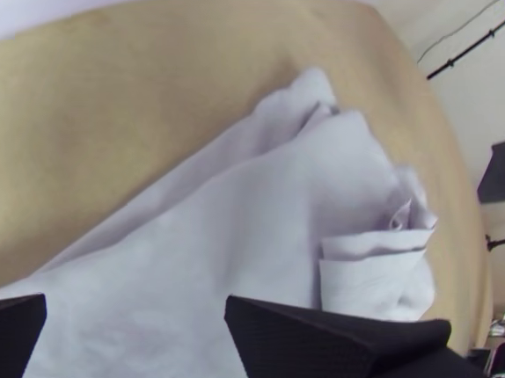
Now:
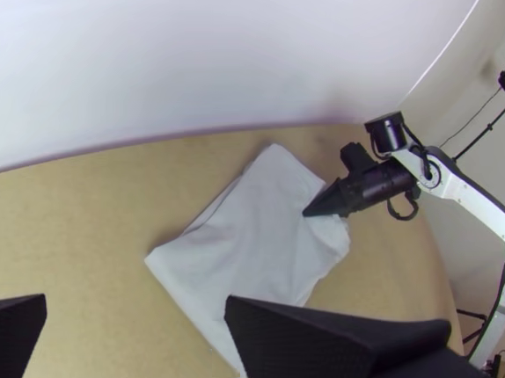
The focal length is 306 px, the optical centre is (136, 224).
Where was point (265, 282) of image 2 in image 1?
hidden
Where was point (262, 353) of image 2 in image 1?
on the gripper
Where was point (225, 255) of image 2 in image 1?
[160, 281]
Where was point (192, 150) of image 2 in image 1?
[65, 42]
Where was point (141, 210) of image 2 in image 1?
out of view
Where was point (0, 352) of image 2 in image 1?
on the gripper
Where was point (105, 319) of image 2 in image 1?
out of view
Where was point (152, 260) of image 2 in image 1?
out of view
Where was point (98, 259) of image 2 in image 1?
out of view
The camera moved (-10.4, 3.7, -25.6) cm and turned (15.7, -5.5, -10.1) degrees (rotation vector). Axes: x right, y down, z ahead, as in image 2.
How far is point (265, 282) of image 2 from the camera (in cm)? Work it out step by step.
Match in image 1: hidden, so can't triangulate
Depth by eye ≈ 40.0 cm
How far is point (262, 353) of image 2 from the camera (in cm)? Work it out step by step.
Match in image 1: it moves with the camera, so can't triangulate
Depth by eye ≈ 8.0 cm
